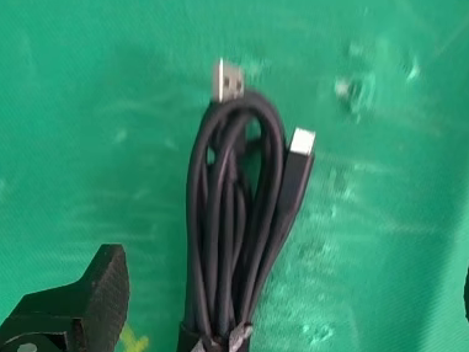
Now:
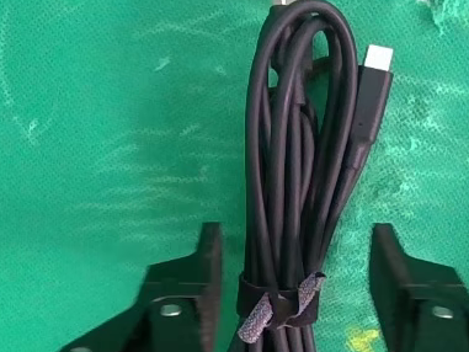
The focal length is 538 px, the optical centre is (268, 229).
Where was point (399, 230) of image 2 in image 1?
[322, 286]
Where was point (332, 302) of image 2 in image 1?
[264, 346]
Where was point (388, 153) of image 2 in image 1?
[312, 219]
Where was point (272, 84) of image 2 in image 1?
[210, 161]
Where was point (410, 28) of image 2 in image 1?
[331, 115]
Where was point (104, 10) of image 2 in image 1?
[70, 88]
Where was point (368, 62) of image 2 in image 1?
[293, 145]
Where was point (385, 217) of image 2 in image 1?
[310, 273]
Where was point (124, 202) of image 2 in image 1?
[81, 254]
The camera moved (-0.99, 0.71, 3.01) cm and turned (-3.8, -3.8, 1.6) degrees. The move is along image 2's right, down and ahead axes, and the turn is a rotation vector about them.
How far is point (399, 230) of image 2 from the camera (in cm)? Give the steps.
Match in image 1: (322, 286)
Lens distortion: small
With the camera's turn undone = (322, 286) rotated by (3.8, 3.8, -1.6) degrees = (359, 248)
Disparity in x = 359 - 399 = -40 px
Pixels from centre = 359 - 268 = 91 px
Depth = (focal length * move right - pixels from centre * move ahead) / disparity = (538 * (-0.99) - 91 * 3.01) / (-40) = (-532.62 - 273.91) / (-40) = -806.53 / (-40) = 20.2 cm
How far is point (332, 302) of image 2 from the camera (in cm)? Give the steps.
Match in image 1: (264, 346)
Lens distortion: small
With the camera's turn undone = (264, 346) rotated by (3.8, 3.8, -1.6) degrees = (302, 309)
Disparity in x = 302 - 332 = -30 px
Pixels from centre = 302 - 268 = 34 px
Depth = (focal length * move right - pixels from centre * move ahead) / disparity = (538 * (-0.99) - 34 * 3.01) / (-30) = (-532.62 - 102.34) / (-30) = -634.96 / (-30) = 21.2 cm
